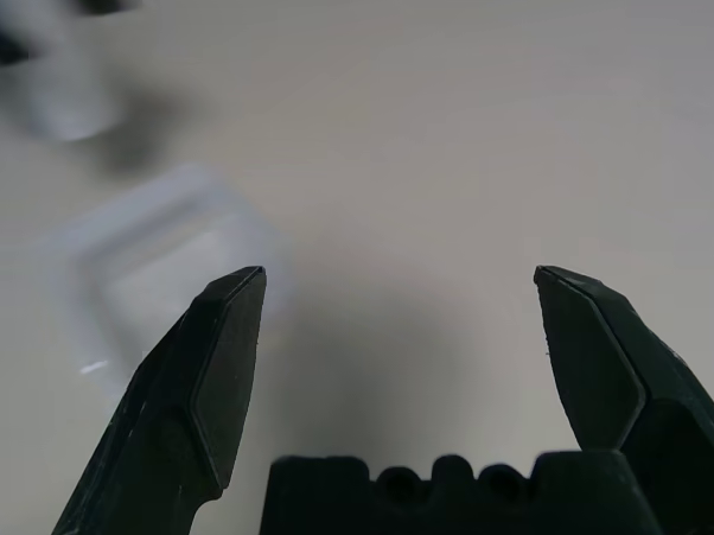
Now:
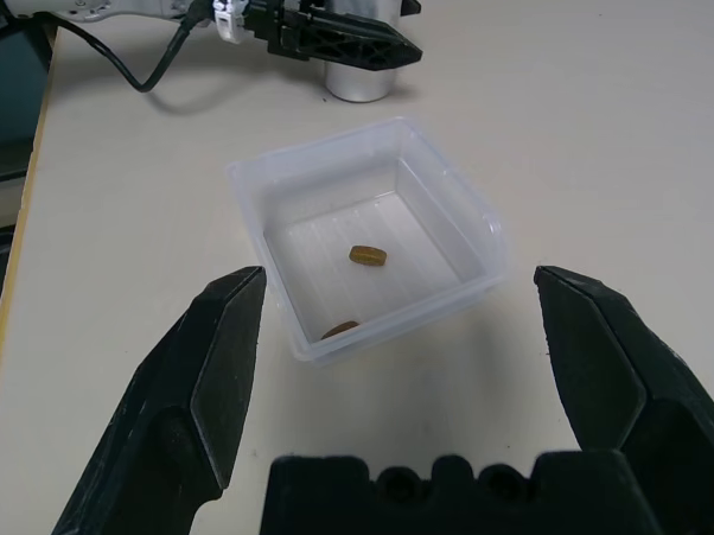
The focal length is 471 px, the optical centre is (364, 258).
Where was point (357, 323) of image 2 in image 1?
hidden
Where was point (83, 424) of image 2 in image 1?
out of view
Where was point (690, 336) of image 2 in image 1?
[465, 298]
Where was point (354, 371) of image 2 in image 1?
hidden
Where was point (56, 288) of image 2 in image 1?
out of view
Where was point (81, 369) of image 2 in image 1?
out of view
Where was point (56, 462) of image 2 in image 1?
out of view
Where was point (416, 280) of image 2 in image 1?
hidden
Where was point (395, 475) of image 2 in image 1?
on the gripper
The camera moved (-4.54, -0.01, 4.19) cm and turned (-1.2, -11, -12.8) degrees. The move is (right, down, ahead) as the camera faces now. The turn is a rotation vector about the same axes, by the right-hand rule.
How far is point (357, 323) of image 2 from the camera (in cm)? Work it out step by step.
Match in image 1: hidden, so can't triangulate
Depth ≈ 21.6 cm
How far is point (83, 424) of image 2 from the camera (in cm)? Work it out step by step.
Match in image 1: out of view, so can't triangulate
Depth ≈ 18.4 cm
